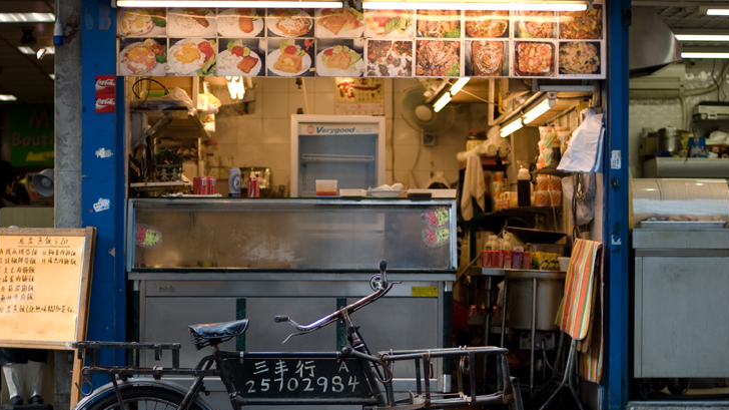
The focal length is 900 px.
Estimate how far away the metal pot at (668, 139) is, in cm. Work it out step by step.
Edge pixels: (668, 126), (668, 154)
True size ~ 30.4 cm
Apparent size = 154 - 126 = 28 px
Distance = focal length * true size / apparent size = 900 * 30.4 / 28 = 977.1 cm
